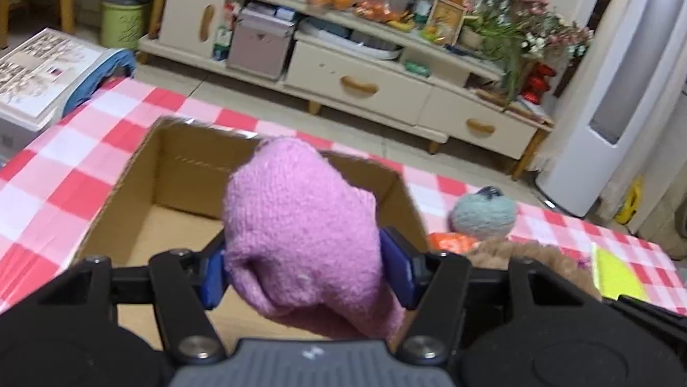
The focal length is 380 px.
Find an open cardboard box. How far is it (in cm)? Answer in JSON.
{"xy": [171, 165], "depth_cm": 29.9}
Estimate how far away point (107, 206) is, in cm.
19.0
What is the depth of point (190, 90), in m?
1.345
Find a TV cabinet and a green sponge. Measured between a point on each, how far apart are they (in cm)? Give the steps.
TV cabinet: pixel (365, 77), depth ≈ 133.7 cm
Green sponge: pixel (613, 270), depth ≈ 29.8 cm
Offset across the image ≈ 40.1 cm
Depth offset = 133.7 - 29.8 = 103.9 cm
Total distance = √(offset across the image² + depth offset²) = √(40.1² + 103.9²) = 111.4 cm
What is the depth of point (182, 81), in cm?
137.7
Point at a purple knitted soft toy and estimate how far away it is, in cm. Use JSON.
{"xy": [299, 226], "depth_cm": 11.6}
